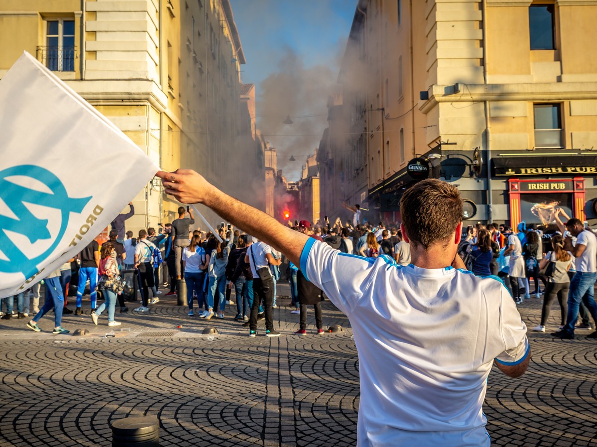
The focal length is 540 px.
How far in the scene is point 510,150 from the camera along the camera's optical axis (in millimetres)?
16840

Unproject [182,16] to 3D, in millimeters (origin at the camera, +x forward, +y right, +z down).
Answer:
(22702, -4924, -8745)

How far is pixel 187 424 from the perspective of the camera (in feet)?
13.3

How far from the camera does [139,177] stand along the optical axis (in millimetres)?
2363

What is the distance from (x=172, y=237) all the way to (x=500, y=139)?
10572mm

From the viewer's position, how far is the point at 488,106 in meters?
16.9

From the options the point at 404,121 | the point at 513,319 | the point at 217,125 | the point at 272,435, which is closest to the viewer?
the point at 513,319

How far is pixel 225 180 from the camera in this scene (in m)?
35.4

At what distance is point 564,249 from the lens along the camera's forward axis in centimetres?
774

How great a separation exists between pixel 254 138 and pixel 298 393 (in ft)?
195

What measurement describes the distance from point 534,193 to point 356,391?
14001mm

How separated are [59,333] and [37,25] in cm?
1281

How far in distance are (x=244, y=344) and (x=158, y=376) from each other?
1.87 m

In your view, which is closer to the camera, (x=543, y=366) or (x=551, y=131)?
(x=543, y=366)

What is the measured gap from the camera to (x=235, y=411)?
4323mm

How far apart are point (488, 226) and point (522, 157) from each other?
478 cm

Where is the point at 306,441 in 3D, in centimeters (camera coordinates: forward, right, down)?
(368, 5, 149)

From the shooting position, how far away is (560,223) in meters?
9.14

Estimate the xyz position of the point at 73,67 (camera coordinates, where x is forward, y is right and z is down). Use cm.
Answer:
(1737, -733, -508)

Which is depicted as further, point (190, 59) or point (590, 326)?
point (190, 59)

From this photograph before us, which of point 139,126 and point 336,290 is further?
point 139,126

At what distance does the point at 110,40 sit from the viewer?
16.8 metres

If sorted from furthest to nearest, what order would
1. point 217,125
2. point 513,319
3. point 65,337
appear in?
point 217,125, point 65,337, point 513,319
